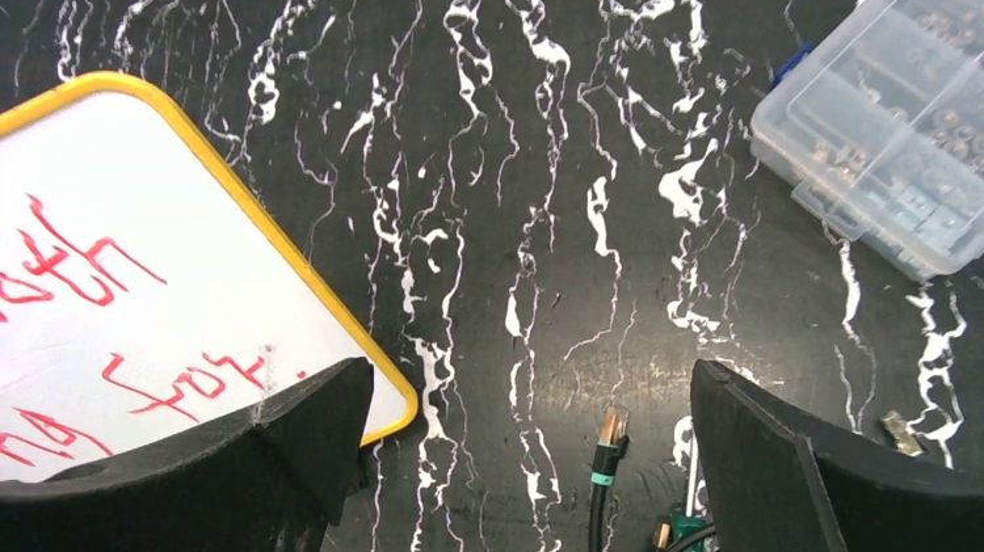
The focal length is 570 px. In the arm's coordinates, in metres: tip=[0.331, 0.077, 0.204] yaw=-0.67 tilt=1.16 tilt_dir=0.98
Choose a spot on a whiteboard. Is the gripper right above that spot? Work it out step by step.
Whiteboard: pixel (172, 312)
Going straight down, the gripper lands at: (599, 422)
Gap right in the picture: about -0.177 m
Gap up in the picture: about 0.043 m
Picture right, in the arm's axes = (cos(yaw), sin(yaw)) = (cos(-0.67), sin(-0.67)) = (0.784, -0.621)
Picture up, in the arm's axes = (-sin(yaw), cos(yaw)) = (0.621, 0.784)
Move = gap right * picture right + gap up * picture up = -0.177 * (0.784, -0.621) + 0.043 * (0.621, 0.784) = (-0.112, 0.144) m
New position = tip + move = (0.331, 0.077) + (-0.112, 0.144) = (0.219, 0.221) m
Length of the move = sqrt((-0.112)^2 + 0.144^2) = 0.182 m
Lined up (within 0.02 m)? 0.182 >= 0.02, so no
